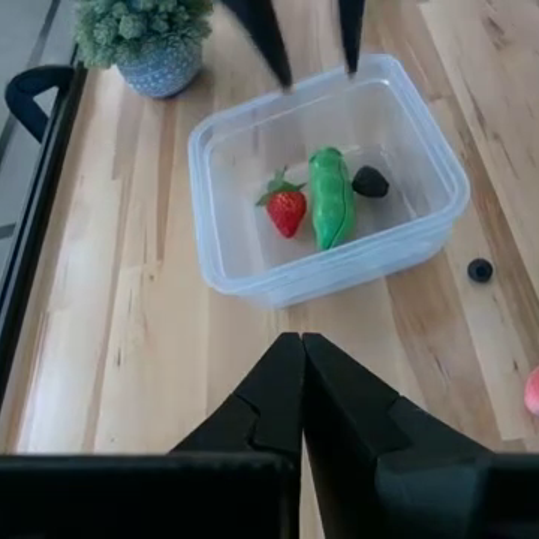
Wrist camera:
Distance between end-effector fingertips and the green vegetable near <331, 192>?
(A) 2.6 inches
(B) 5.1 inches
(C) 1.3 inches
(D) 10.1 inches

(D) 10.1 inches

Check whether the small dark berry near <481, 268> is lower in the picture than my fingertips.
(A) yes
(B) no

(B) no

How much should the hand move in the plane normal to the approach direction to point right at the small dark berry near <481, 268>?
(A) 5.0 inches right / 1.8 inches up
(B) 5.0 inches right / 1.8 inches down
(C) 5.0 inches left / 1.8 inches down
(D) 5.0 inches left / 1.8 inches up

(B) 5.0 inches right / 1.8 inches down

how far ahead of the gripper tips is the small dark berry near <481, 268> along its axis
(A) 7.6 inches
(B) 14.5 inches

(A) 7.6 inches

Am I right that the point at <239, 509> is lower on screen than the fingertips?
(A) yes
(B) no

(A) yes

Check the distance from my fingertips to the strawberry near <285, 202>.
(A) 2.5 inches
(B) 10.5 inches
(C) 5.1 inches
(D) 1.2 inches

(B) 10.5 inches

